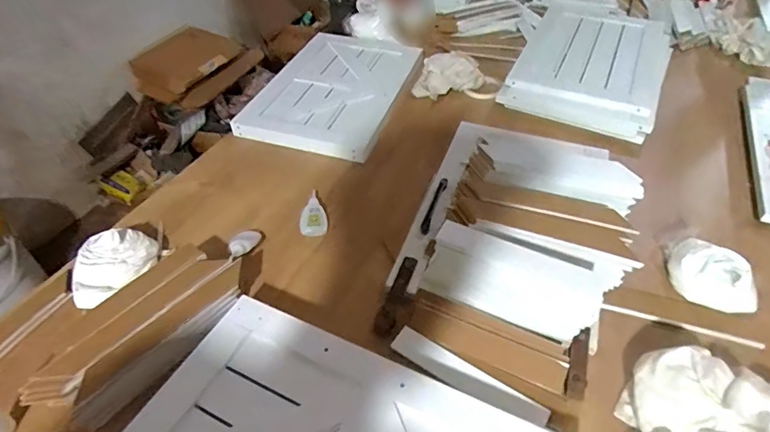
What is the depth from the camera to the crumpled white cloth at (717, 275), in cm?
61.3
